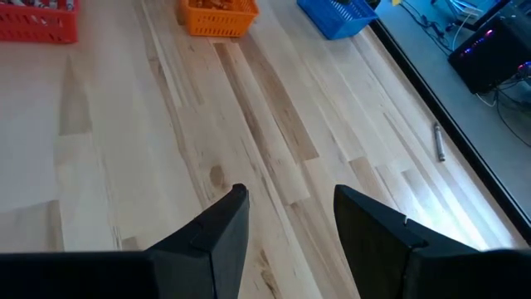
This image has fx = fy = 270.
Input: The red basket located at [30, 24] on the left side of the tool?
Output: yes
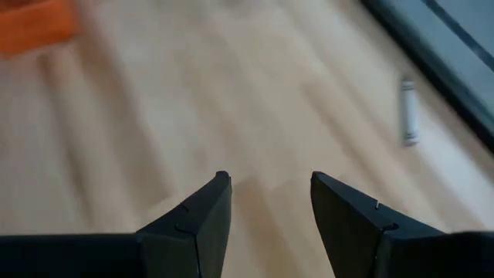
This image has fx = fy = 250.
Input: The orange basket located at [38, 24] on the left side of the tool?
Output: yes
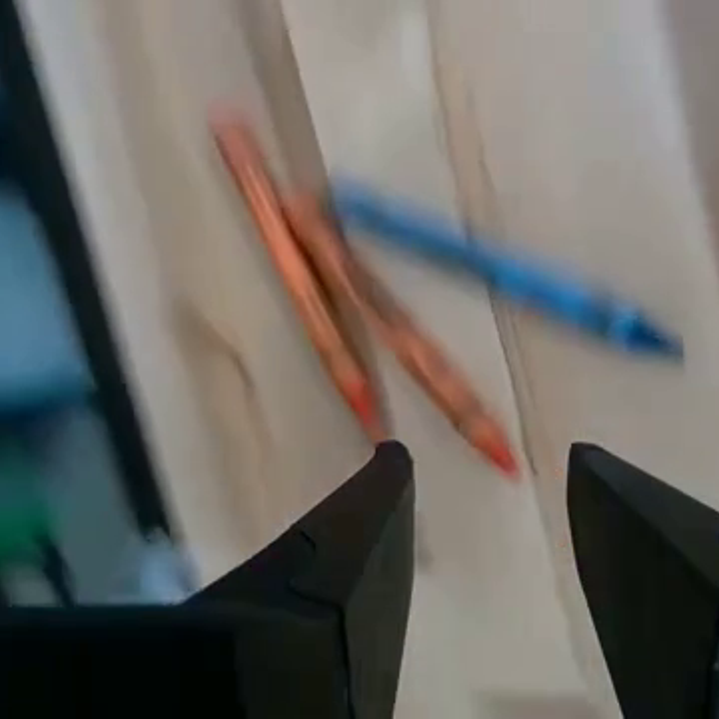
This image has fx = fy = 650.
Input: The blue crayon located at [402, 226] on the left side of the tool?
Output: yes
